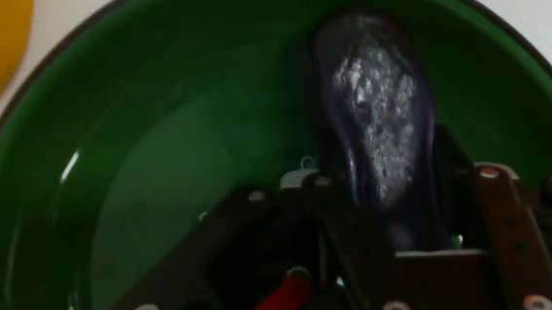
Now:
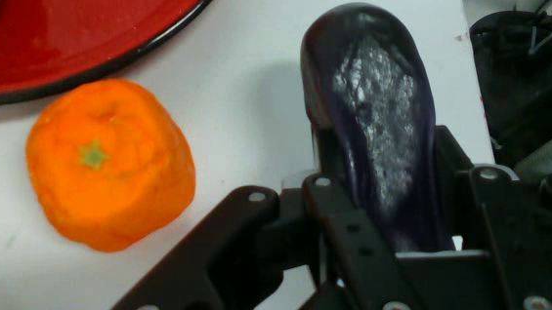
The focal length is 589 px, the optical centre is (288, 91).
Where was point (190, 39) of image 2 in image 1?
out of view
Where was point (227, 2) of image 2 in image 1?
out of view
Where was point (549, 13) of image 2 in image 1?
out of view
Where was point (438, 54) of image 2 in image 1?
out of view
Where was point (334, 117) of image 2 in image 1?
moved
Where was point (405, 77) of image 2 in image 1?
moved
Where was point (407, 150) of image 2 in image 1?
moved
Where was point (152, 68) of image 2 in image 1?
out of view
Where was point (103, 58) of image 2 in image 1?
out of view
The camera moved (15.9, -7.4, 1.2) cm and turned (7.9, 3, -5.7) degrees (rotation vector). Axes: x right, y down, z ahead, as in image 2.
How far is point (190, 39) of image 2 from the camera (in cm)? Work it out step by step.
Match in image 1: out of view, so can't triangulate
Depth ≈ 27.4 cm
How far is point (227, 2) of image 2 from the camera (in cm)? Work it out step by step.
Match in image 1: out of view, so can't triangulate
Depth ≈ 28.3 cm
